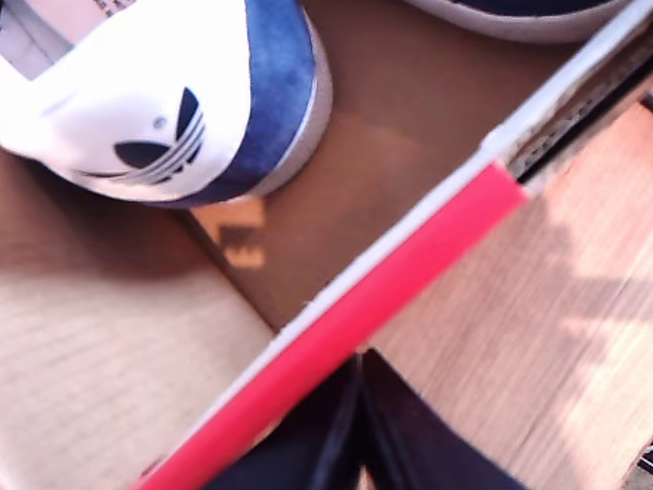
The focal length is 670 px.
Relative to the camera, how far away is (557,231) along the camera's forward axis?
18.4 centimetres

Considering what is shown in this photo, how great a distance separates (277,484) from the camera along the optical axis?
0.084 m

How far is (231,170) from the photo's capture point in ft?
0.475

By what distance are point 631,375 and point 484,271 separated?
0.158 feet

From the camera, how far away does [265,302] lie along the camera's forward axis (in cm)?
20.8

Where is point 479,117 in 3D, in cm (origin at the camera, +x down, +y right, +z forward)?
(-3.6, 4.3, 18.7)

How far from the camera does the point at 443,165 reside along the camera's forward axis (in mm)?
191

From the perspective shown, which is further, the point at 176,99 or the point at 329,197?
the point at 329,197

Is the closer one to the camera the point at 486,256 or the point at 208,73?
the point at 208,73

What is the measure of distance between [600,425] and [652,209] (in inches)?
2.43

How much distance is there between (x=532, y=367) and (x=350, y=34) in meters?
0.110

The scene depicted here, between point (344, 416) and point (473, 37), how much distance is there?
0.405 feet

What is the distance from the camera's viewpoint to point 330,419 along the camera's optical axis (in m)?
0.101

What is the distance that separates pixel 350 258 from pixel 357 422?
91 millimetres

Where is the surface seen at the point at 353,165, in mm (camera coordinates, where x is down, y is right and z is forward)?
(-24, 8, 198)

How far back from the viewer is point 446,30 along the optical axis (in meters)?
0.187

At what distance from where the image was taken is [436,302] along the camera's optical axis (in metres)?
0.195

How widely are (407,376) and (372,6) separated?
10.9 centimetres

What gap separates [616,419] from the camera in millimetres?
186

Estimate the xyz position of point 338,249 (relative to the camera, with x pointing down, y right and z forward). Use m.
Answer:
(0.001, 0.004, 0.201)

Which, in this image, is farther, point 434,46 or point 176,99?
point 434,46
